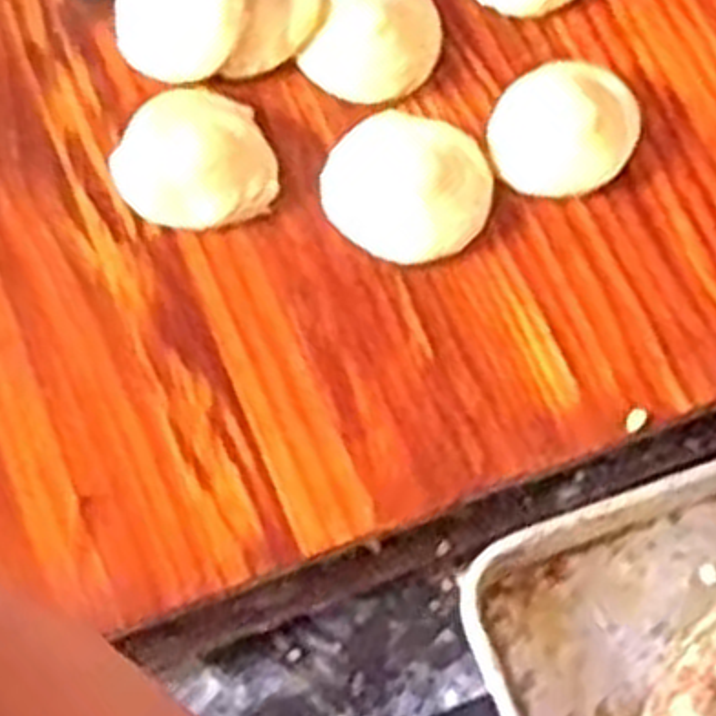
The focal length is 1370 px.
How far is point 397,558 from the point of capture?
2.378 feet

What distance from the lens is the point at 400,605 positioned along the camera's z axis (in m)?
0.733

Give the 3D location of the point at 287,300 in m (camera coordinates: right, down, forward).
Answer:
(-0.038, -0.031, 0.733)

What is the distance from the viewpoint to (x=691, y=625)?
728 millimetres

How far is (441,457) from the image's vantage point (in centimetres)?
71.2

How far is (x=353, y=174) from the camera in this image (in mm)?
744

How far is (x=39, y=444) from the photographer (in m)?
0.688

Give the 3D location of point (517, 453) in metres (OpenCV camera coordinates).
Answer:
(0.082, 0.049, 0.719)

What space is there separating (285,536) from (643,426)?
0.196 meters

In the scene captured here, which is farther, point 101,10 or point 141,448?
point 101,10

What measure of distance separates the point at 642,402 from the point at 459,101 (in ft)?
0.658

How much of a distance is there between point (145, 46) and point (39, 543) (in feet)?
0.916

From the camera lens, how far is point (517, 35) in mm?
802

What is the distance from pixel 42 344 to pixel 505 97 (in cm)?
28.7

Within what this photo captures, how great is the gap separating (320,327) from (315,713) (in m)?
0.201

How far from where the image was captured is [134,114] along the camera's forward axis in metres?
0.741

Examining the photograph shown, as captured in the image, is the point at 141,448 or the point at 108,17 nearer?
the point at 141,448

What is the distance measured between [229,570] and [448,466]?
0.124m

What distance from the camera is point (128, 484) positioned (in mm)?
689

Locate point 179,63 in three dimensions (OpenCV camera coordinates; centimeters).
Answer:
(-9.8, -16.2, 74.5)
